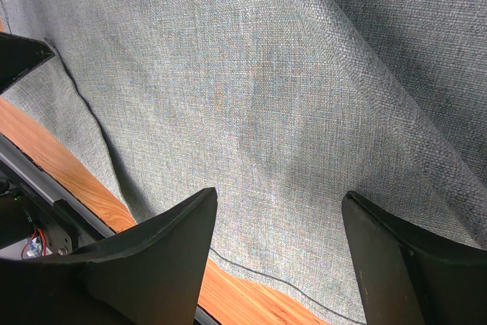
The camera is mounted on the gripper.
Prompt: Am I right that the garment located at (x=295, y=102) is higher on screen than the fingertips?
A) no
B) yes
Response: B)

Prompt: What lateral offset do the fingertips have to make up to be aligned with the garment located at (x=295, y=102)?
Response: Right by 0.7 centimeters.

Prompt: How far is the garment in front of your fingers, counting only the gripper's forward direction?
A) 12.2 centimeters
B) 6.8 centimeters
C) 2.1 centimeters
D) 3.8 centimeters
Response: D)

